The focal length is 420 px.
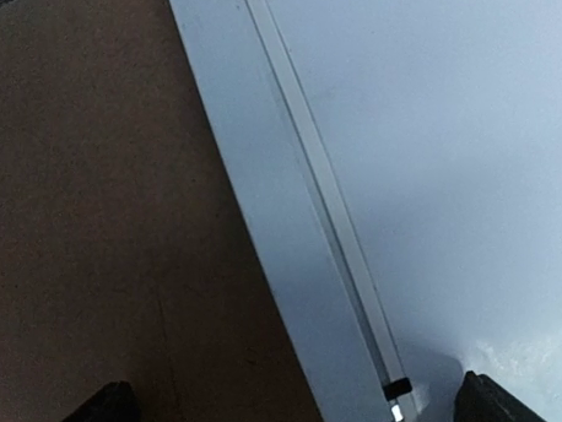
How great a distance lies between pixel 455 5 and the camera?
10.4 centimetres

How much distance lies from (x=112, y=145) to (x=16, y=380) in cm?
7.6

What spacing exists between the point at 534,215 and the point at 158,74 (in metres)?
0.109

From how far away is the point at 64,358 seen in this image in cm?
10.1

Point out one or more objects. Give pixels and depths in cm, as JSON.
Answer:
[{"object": "white sheet", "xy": [495, 108], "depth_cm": 10.3}]

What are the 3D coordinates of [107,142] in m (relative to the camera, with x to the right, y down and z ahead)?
(-0.045, -0.017, 0.102)

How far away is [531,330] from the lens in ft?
0.332

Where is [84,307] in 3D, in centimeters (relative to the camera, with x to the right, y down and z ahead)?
(-5.2, 2.6, 10.1)

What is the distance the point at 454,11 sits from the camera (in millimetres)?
104

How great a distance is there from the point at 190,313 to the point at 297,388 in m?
0.033

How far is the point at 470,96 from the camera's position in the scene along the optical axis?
0.103 meters

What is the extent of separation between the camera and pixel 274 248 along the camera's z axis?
0.101m

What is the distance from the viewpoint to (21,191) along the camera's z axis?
0.333ft

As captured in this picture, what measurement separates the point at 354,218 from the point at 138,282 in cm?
5.6

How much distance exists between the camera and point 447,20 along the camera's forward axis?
104 millimetres
